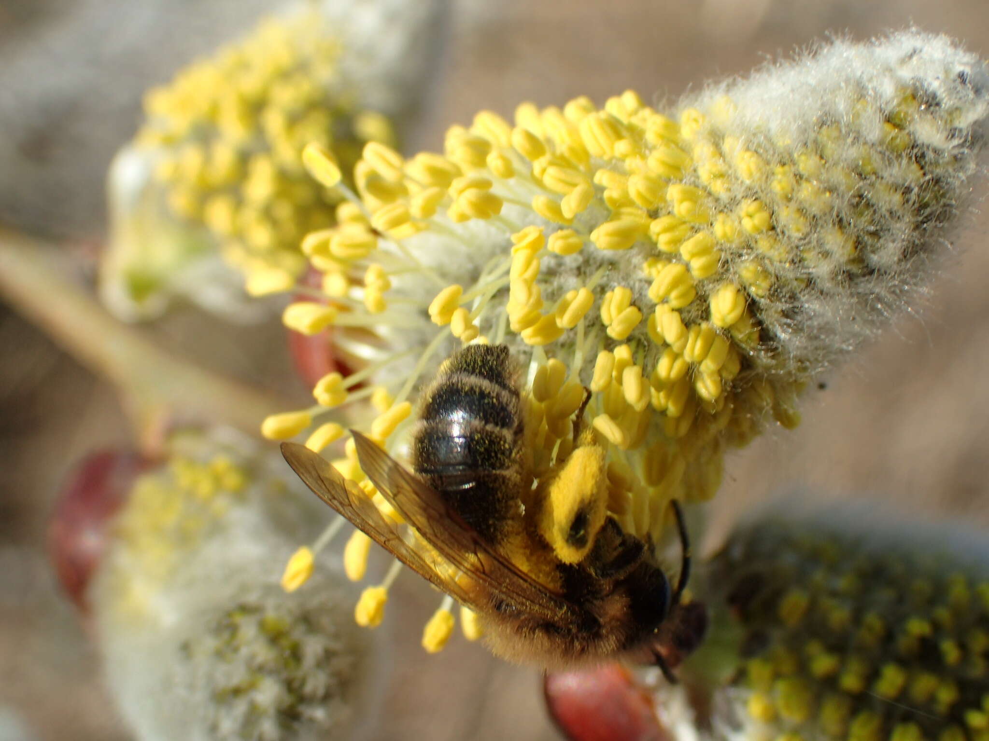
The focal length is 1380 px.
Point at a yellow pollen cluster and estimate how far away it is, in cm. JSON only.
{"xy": [613, 281], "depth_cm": 4.0}
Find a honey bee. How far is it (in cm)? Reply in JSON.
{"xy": [510, 526], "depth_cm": 3.7}
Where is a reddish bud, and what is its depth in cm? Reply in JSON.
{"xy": [89, 518], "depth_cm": 5.2}
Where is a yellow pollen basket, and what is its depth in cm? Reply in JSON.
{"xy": [574, 502], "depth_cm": 3.6}
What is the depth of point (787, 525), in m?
0.047
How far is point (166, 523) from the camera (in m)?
0.050
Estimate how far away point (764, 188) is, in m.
0.036
